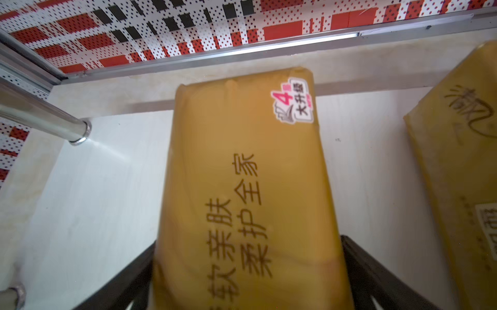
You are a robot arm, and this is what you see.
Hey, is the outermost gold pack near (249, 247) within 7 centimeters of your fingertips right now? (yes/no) yes
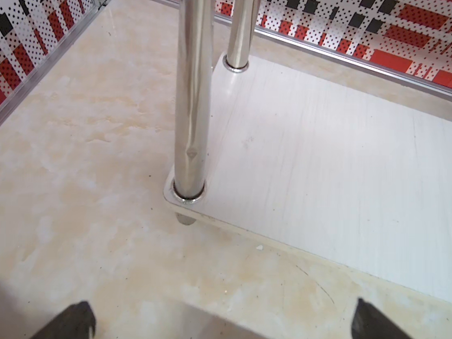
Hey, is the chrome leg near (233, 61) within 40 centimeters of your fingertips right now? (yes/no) yes
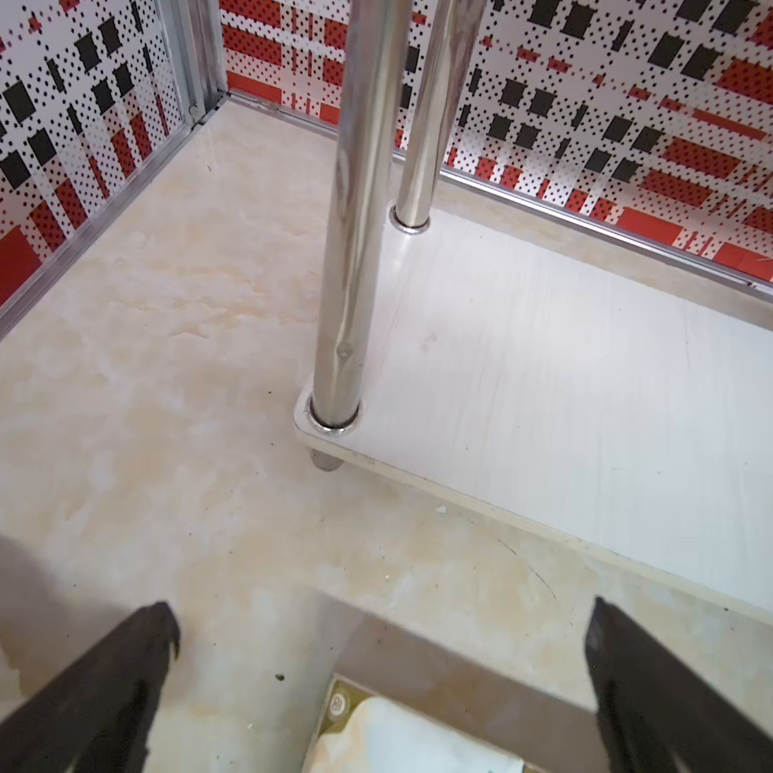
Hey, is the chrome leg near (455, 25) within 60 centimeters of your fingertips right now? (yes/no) yes
